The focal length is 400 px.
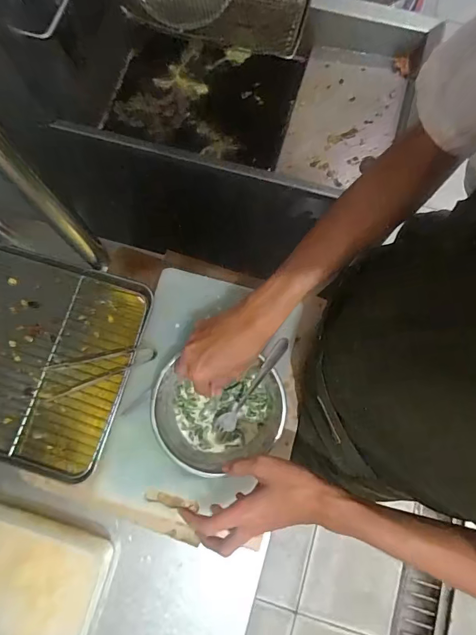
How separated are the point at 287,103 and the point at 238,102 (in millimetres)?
104

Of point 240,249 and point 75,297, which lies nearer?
point 75,297

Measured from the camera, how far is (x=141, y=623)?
53.1cm

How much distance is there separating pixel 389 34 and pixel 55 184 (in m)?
0.675

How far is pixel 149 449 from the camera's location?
580 millimetres

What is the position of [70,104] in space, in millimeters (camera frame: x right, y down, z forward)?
(-354, -450, 848)

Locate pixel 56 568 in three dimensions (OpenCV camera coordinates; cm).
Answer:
(-23.1, 31.9, 51.1)

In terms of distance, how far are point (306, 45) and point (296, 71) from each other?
4.9 centimetres

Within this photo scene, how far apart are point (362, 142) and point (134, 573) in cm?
80.8

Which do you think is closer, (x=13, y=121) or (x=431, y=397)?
(x=431, y=397)

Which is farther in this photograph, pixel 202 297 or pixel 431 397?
pixel 202 297

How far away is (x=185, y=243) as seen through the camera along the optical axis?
0.868 m

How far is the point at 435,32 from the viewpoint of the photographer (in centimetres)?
71.9

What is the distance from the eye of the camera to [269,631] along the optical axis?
1.274 metres

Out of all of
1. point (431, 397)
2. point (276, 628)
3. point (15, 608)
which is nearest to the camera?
point (431, 397)

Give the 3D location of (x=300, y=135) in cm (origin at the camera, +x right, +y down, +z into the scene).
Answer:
(12.2, -35.3, 77.8)

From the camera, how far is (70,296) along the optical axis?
63.0 cm

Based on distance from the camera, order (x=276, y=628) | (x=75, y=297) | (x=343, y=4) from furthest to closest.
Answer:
(x=276, y=628) → (x=343, y=4) → (x=75, y=297)

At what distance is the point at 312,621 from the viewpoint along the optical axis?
4.277ft

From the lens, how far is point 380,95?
2.541 feet

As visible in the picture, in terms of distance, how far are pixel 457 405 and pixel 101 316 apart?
508mm

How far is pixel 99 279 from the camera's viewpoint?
62.8 cm

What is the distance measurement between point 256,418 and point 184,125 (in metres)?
0.610
